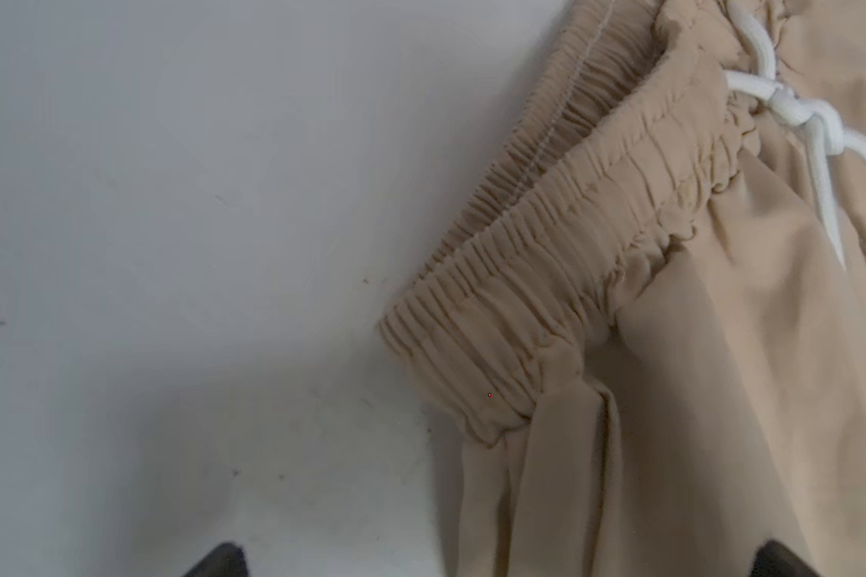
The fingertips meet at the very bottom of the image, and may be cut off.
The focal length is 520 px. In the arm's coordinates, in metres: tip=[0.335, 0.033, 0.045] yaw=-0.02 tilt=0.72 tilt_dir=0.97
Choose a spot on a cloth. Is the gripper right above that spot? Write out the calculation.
Cloth: at (798, 383)
Going straight down, the gripper lands at: (425, 512)
Error right in the picture ≈ 0.100 m
Error up in the picture ≈ 0.027 m
Picture right, in the arm's axes = (cos(yaw), sin(yaw)) = (cos(-0.02), sin(-0.02)) = (1.000, -0.020)
Picture up, in the arm's axes = (-sin(yaw), cos(yaw)) = (0.020, 1.000)
Move = error right × picture right + error up × picture up = 0.100 × (1.000, -0.020) + 0.027 × (0.020, 1.000) = (0.101, 0.025) m
New position = tip + move = (0.335, 0.033) + (0.101, 0.025) = (0.436, 0.058) m
Distance to move = √(0.101² + 0.025²) = 0.104 m
Lined up (within 0.02 m)? 0.104 ≥ 0.02, so no
